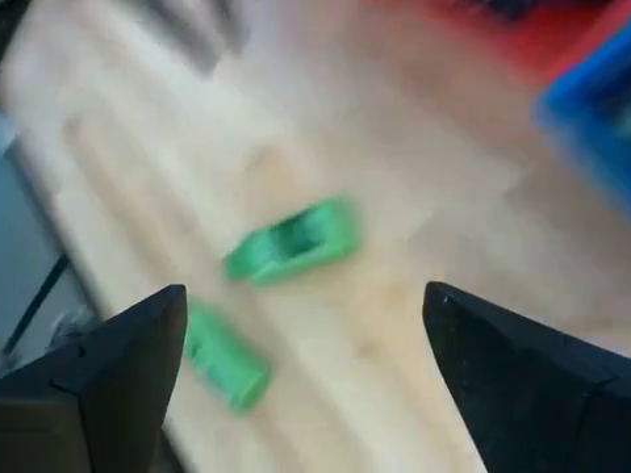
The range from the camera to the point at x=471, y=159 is 25.4 cm.
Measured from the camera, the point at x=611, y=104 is 19.1 cm away.
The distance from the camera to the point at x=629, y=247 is 22.0 cm.
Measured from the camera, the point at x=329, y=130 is 29.6 cm away.
